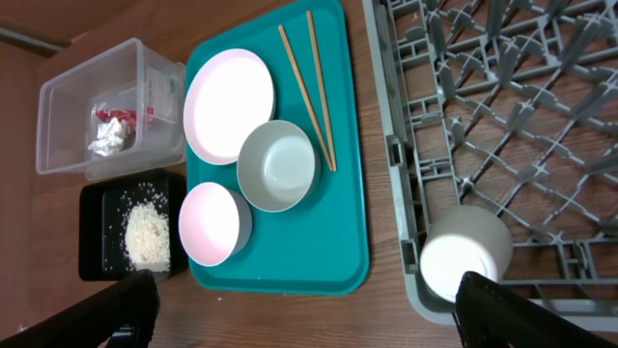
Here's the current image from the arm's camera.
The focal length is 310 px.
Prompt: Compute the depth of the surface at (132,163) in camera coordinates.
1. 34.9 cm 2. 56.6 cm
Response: 2.

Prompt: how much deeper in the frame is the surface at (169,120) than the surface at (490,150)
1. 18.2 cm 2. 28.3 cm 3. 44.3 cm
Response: 1.

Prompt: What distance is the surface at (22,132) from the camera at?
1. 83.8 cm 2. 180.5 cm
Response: 1.

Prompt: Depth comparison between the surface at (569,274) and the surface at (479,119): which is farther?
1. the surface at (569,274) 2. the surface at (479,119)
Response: 2.

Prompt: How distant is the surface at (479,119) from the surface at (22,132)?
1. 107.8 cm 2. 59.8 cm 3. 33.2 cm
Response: 1.

